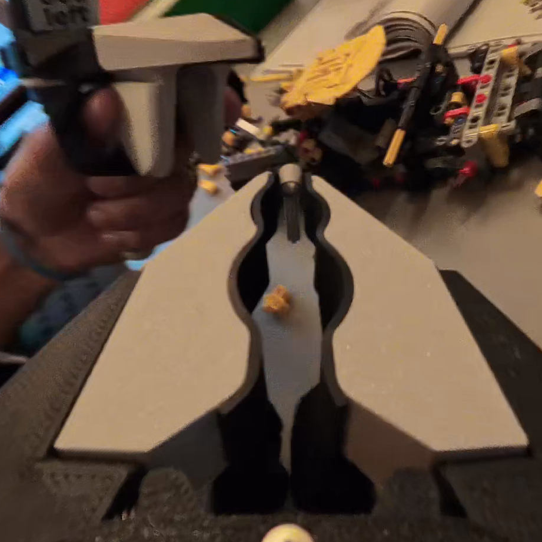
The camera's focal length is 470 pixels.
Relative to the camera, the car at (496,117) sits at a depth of 22.9 centimeters.
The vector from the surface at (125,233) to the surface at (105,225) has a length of 1.1 centimeters.
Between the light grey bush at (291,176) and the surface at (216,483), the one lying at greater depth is the surface at (216,483).
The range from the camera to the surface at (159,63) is 16.1 centimeters.
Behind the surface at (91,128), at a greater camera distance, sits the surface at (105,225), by 5.6 centimeters.
